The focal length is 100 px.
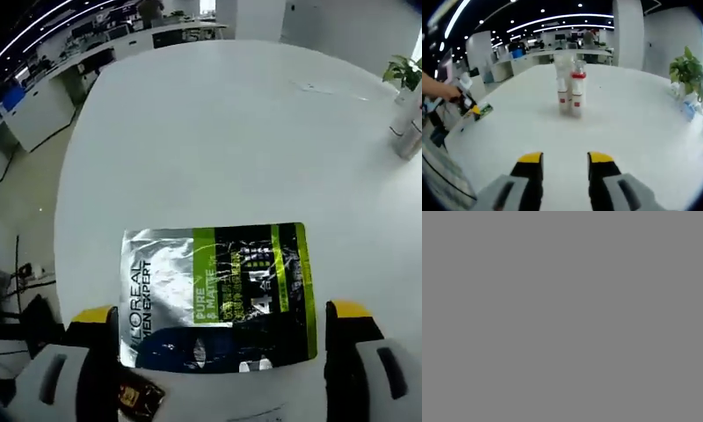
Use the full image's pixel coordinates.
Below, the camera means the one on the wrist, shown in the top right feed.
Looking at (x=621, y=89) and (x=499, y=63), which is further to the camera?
(x=499, y=63)

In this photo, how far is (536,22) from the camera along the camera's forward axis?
3922mm

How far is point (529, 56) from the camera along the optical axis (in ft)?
7.912

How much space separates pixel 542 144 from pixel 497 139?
15.5 cm

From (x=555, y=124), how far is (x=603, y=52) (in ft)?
8.660

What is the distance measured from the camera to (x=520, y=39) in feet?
15.639

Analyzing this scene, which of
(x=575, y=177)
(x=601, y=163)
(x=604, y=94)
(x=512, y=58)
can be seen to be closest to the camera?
(x=601, y=163)

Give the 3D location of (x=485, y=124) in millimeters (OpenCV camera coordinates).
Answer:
(-304, 74, 318)

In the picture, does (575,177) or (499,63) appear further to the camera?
(499,63)

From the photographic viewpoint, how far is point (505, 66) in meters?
3.204

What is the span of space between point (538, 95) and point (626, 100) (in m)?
0.392

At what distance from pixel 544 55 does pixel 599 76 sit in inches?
112.53

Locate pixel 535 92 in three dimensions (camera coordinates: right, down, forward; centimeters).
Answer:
(-13.6, -6.8, 50.1)

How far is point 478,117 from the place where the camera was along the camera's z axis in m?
0.356

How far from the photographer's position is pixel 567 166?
0.624 ft

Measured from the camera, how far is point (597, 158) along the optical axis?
8.6 centimetres

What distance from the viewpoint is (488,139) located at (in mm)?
256
